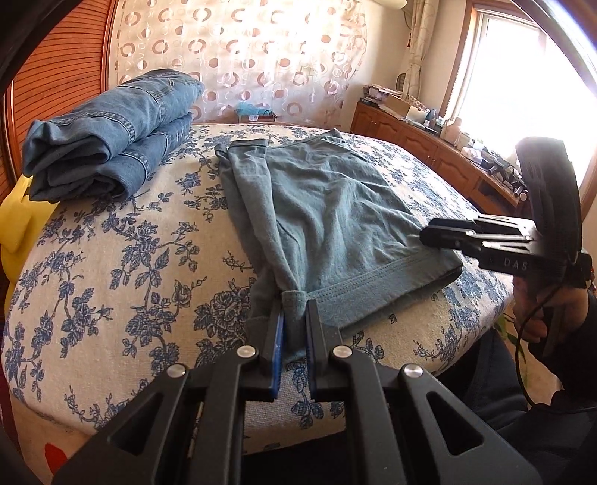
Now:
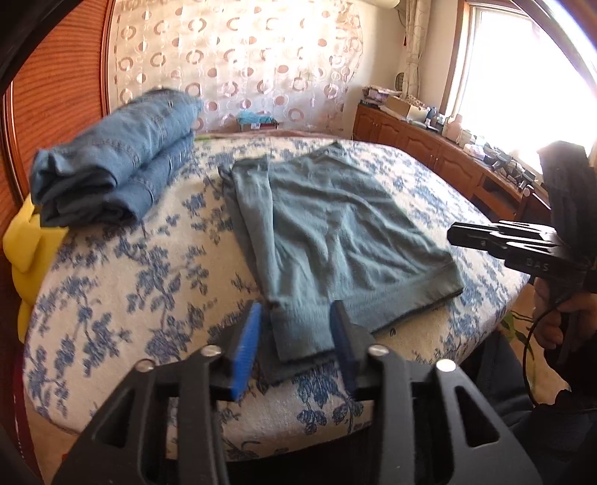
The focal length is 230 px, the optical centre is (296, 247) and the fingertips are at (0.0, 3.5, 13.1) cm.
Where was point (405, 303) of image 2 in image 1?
[403, 284]
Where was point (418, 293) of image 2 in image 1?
[415, 273]
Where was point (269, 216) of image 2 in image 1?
[268, 189]
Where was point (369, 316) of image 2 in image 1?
[366, 297]
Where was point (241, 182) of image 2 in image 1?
[238, 161]
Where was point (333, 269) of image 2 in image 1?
[329, 249]
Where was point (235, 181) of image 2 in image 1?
[232, 161]
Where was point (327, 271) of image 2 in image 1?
[322, 252]
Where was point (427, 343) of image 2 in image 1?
[428, 334]
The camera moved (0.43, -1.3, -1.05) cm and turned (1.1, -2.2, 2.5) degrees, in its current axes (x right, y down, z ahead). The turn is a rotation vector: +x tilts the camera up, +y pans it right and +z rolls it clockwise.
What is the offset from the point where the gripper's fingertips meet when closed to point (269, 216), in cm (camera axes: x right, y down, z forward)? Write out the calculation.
Same point in image 1: (268, 189)
Lens distortion: too large to triangulate
Estimated depth ≈ 20.1 cm
Right of the camera = (x - centre x) * depth / focal length = (269 - 296) * 20.1 / 230 = -2.4 cm
Down from the camera = (y - centre y) * depth / focal length = (216 - 247) * 20.1 / 230 = -2.7 cm
Offset = (right, down, depth) - fingertips = (-2.4, -2.7, 20.1) - (0.0, 3.5, 13.1) = (-2.4, -6.2, 7.0) cm
If I closed now, would that point be between the fingertips? no
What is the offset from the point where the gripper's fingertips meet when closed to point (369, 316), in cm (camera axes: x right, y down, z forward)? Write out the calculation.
Same point in image 1: (366, 297)
Lens distortion: too large to triangulate
Estimated depth ≈ 15.1 cm
Right of the camera ≈ 5.2 cm
Down from the camera ≈ 4.9 cm
Offset = (right, down, depth) - fingertips = (5.2, 4.9, 15.1) - (0.0, 3.5, 13.1) = (5.2, 1.4, 2.0) cm
If I closed now, would that point be between the fingertips? no
